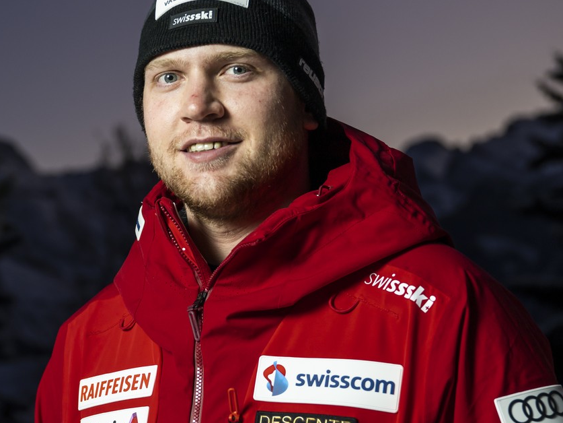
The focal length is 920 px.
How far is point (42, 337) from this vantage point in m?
41.2

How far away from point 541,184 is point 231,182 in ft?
84.1

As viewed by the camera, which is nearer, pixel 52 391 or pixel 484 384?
pixel 484 384

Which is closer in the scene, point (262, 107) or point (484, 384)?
point (484, 384)

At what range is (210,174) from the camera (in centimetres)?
267

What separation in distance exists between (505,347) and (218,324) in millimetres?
721

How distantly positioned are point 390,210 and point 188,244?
0.60 m

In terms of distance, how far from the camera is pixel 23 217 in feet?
189

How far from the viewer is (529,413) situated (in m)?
2.19

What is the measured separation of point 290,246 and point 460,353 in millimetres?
523

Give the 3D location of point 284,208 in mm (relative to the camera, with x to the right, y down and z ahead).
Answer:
(7, -9, 2557)

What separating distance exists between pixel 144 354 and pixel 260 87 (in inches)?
34.0

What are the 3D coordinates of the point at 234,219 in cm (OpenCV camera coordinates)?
(-14, 2, 279)

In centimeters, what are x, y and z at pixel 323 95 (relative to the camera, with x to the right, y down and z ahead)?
(14, -39, 306)

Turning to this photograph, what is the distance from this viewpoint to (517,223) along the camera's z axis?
55.0 m

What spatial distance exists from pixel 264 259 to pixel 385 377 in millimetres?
434

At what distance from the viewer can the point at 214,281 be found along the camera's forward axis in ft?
8.05

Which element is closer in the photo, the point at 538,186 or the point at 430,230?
the point at 430,230

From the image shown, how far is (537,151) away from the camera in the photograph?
20505 mm

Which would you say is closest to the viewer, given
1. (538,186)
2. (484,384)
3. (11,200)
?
(484,384)

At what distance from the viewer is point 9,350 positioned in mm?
24756

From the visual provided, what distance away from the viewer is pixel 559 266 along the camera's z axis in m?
48.2

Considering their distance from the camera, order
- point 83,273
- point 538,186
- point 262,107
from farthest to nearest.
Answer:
point 83,273, point 538,186, point 262,107
